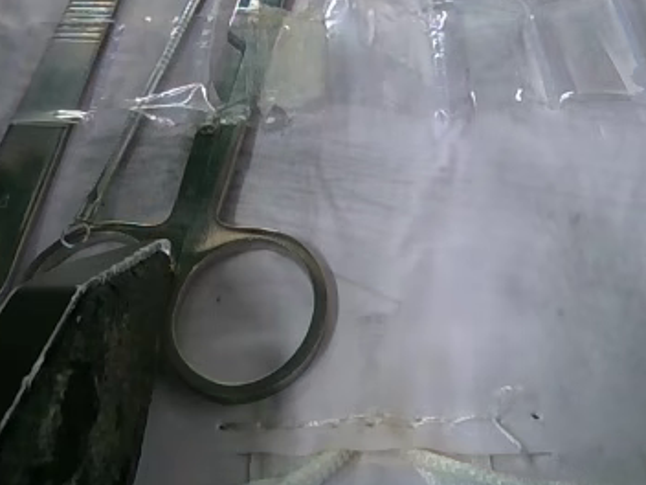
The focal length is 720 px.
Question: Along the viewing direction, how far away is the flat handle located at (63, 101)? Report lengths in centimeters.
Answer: 12.7 centimeters from the camera.

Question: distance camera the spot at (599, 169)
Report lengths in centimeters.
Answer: I'd estimate 10.8 centimeters.

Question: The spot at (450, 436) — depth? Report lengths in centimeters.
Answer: I'd say 8.6 centimeters.

